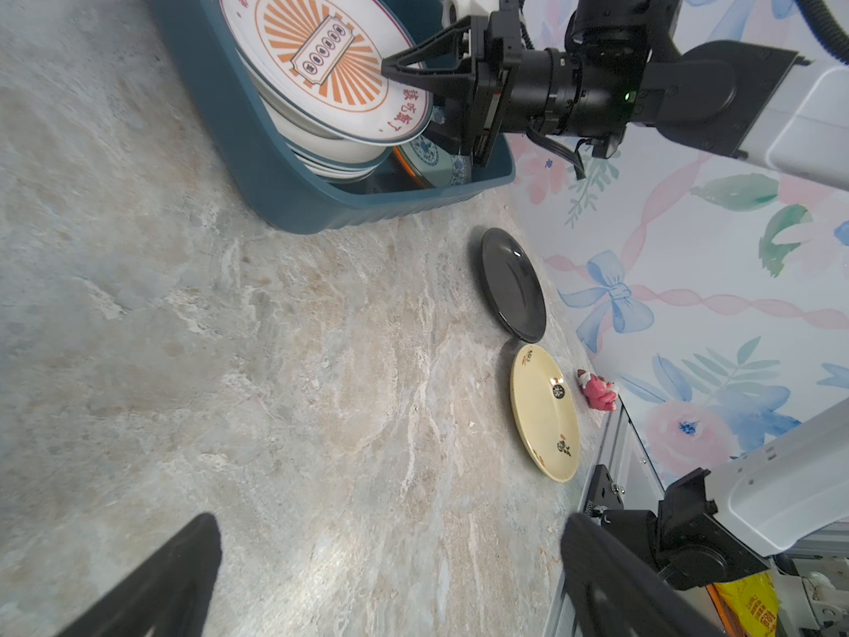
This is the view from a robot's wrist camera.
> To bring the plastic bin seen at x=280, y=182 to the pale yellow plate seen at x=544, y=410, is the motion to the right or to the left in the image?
right
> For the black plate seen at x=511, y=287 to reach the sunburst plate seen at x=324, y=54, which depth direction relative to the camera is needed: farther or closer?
closer
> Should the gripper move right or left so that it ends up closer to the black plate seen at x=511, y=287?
right
